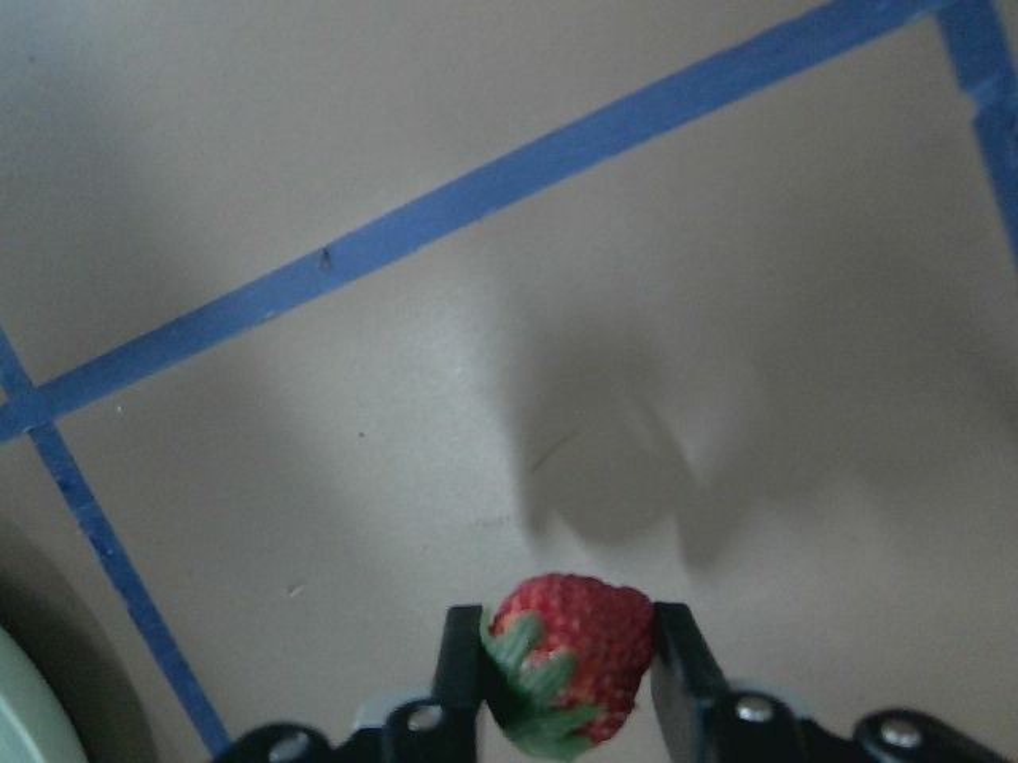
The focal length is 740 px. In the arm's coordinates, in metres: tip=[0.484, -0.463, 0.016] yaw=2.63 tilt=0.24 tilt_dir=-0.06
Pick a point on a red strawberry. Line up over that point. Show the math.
Red strawberry: pixel (570, 636)
Going straight down, the gripper lands at: (567, 649)
Offset right in the image ~ 0.005 m
Offset up in the image ~ 0.019 m
Image right, in the arm's axes = (cos(yaw), sin(yaw)) = (cos(2.63), sin(2.63)) = (-0.872, 0.490)
Image up, in the arm's axes = (-sin(yaw), cos(yaw)) = (-0.490, -0.872)
Move = offset right * image right + offset up * image up = 0.005 * (-0.872, 0.490) + 0.019 * (-0.490, -0.872) = (-0.014, -0.014) m
Target = tip + move = (0.484, -0.463) + (-0.014, -0.014) = (0.470, -0.477) m
Distance to move = sqrt((-0.014)**2 + (-0.014)**2) = 0.01980 m
Lined up to begin with (within 0.02 m)? 0.01980 < 0.02, so yes
